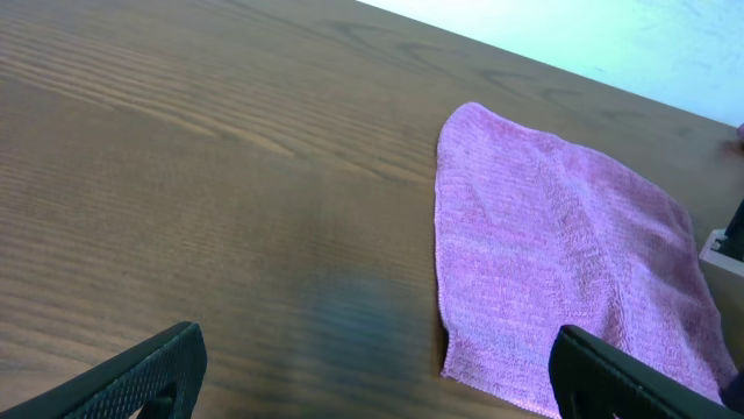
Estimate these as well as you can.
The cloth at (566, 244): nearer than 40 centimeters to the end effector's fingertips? Yep.
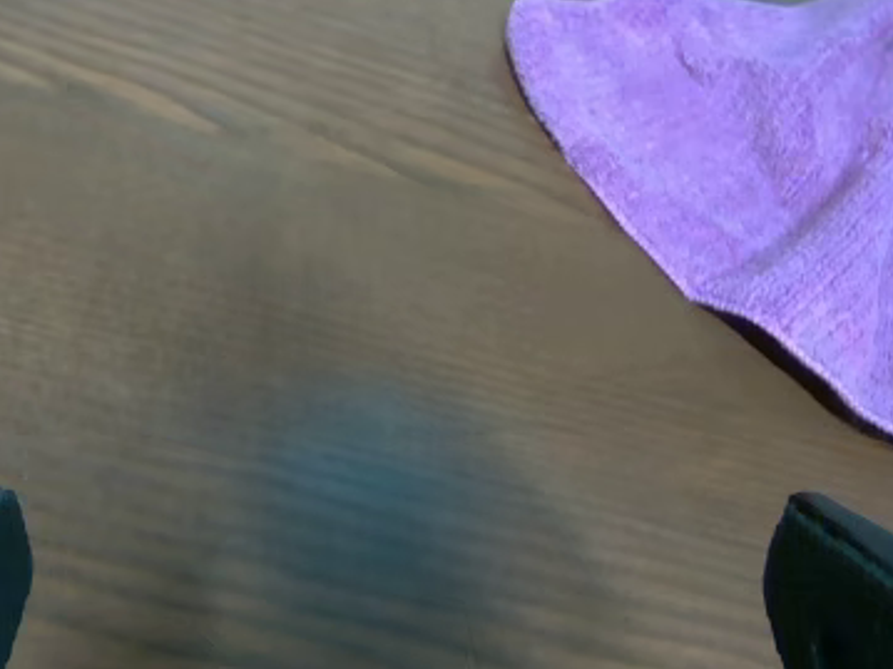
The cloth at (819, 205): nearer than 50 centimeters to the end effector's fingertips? Yep.
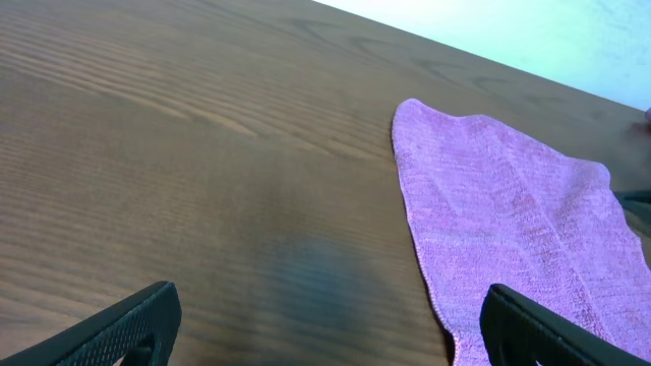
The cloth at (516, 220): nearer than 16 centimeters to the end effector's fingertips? Nope.
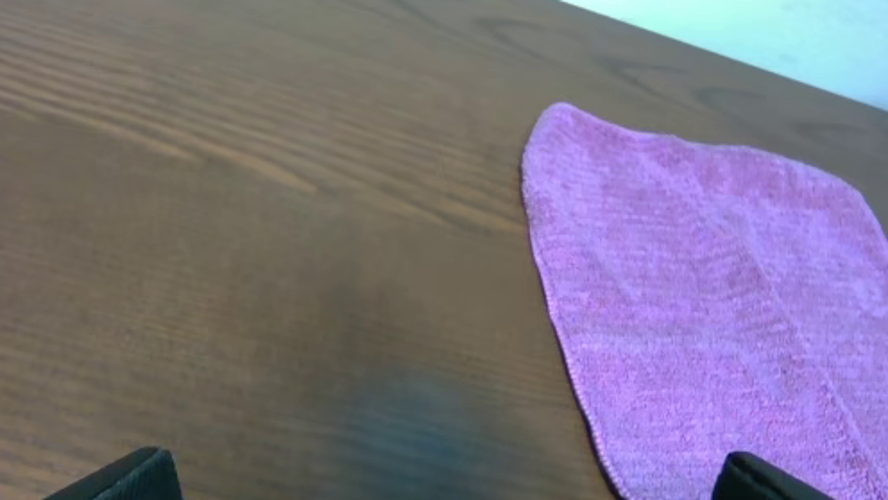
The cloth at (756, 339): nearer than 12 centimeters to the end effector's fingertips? Nope.
